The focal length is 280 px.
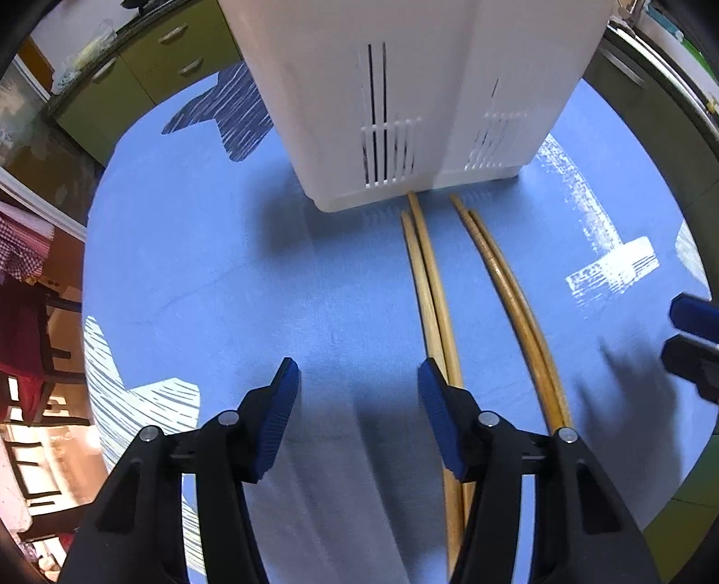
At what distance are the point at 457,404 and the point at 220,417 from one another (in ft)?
0.253

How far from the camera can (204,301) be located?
14.4 centimetres

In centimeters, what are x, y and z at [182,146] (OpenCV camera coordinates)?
(-15.5, -12.8, 18.6)

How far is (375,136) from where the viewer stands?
9.9 cm

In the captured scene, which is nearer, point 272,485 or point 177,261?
point 272,485

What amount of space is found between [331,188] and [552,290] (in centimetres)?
13.0

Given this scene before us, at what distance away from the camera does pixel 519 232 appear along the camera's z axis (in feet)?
0.461

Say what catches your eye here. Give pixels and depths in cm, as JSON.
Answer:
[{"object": "blue cloth", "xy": [224, 271], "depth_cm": 14.8}, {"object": "white caddy", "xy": [407, 88], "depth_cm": 7.6}]

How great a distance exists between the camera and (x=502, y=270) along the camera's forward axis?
0.134 meters

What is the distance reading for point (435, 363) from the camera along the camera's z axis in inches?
4.50

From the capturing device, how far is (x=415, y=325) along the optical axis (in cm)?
13.1

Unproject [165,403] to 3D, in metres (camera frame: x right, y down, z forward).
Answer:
(-0.117, 0.067, 0.130)

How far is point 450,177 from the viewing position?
138 mm

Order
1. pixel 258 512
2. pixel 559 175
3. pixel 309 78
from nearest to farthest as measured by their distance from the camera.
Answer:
pixel 309 78 < pixel 258 512 < pixel 559 175

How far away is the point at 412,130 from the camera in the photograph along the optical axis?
0.098 meters

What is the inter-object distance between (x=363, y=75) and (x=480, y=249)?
0.104 meters

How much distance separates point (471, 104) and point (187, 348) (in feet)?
0.607

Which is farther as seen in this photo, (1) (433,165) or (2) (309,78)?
(1) (433,165)
